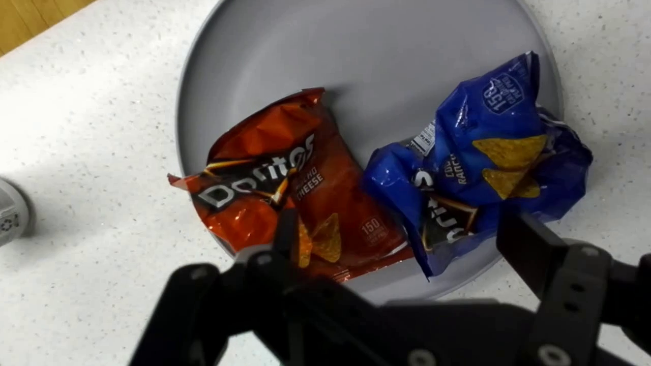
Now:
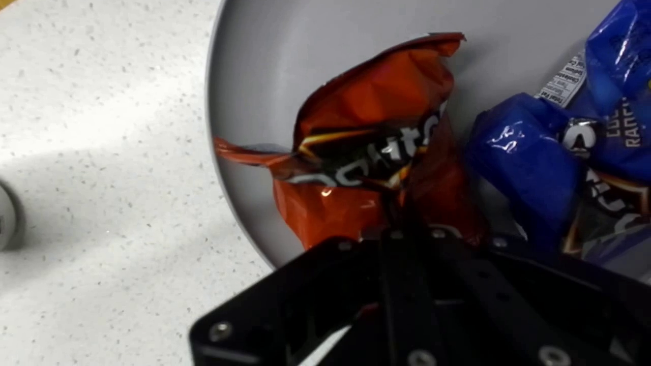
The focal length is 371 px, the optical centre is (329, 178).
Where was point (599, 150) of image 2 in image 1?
[442, 185]
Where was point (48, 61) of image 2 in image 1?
[49, 94]
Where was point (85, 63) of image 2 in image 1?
[79, 96]
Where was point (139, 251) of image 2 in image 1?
[127, 239]
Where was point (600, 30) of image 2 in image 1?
[444, 104]
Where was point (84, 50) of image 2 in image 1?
[78, 87]
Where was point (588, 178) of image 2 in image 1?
[429, 205]
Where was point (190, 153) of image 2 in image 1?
[165, 167]
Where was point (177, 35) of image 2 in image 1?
[152, 78]
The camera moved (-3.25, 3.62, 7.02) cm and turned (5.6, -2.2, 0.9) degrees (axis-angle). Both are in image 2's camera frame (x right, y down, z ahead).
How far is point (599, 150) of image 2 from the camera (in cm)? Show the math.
Match in image 1: (442, 185)
Lens distortion: small
Without the rotation = (442, 185) rotated by (-5.6, 2.2, -0.9) degrees = (459, 220)
Shift in x = 459 − 599 = -140 px
Pixels from centre = 459 − 329 = 130 px
Depth = (focal length × move right − pixels from centre × move ahead) / shift = (371 × (-3.25) − 130 × 7.02) / (-140) = (-1205.75 − 912.6) / (-140) = -2118.35 / (-140) = 15.1 cm
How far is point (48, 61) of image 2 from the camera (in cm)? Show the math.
Match in image 1: (49, 94)
Lens distortion: small
Without the rotation = (49, 94) rotated by (-5.6, 2.2, -0.9) degrees = (74, 137)
Shift in y = 137 − 61 = 76 px
Pixels from centre = 137 − 178 = -41 px
Depth = (focal length × move down − pixels from centre × move ahead) / shift = (371 × 3.62 − (-41) × 7.02) / 76 = (1343.02 − (-287.82)) / 76 = 1630.84 / 76 = 21.5 cm
